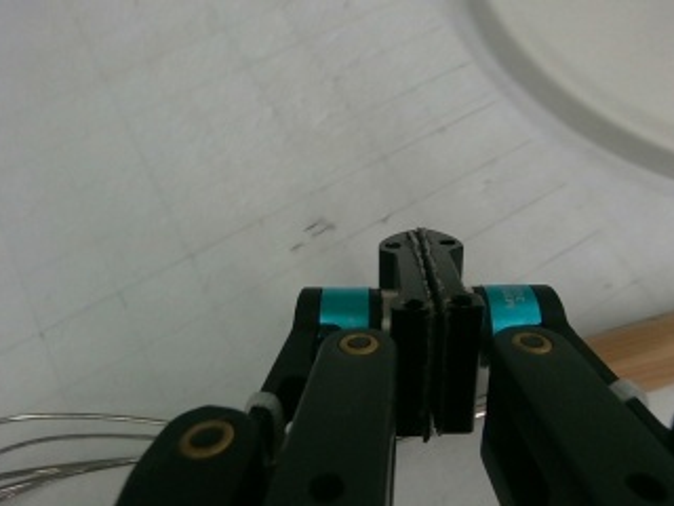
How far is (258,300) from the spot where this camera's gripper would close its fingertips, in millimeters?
49

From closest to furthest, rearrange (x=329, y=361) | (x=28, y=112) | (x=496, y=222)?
(x=329, y=361)
(x=496, y=222)
(x=28, y=112)

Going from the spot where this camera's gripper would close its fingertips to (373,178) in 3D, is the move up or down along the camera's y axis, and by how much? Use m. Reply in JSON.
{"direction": "up", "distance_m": 0.031}

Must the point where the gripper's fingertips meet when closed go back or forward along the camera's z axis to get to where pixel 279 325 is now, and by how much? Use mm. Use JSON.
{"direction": "forward", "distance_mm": 25}

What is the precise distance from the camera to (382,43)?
17.1cm

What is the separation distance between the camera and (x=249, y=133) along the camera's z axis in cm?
15.9

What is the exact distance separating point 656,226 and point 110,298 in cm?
17.3

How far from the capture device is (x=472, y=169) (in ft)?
0.497

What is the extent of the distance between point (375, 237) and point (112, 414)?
3.55 inches

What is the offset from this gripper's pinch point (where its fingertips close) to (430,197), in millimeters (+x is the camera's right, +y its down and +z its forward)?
(14, -25, 37)

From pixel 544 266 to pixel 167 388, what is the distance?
118mm

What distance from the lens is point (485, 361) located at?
75mm

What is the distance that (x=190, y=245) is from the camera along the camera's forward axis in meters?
0.146

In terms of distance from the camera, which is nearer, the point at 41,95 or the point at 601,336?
the point at 601,336

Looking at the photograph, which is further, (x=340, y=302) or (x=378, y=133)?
(x=378, y=133)

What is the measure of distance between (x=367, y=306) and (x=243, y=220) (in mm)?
79

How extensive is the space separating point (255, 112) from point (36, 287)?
88 mm

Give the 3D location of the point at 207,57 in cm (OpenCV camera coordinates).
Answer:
(-4.7, -7.2, 17.1)

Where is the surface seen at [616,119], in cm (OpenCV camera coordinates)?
(9.1, -4.4, 14.3)

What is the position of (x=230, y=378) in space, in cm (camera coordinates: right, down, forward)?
(-3.0, 3.5, 13.2)

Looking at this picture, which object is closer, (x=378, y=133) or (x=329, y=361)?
(x=329, y=361)

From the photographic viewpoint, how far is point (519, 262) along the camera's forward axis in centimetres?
14.0

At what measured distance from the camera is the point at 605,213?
0.144 metres

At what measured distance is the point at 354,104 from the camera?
0.162m

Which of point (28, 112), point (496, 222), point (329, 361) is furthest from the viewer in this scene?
point (28, 112)

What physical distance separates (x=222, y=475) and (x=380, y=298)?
1.61 inches

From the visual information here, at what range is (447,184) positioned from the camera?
0.150 m
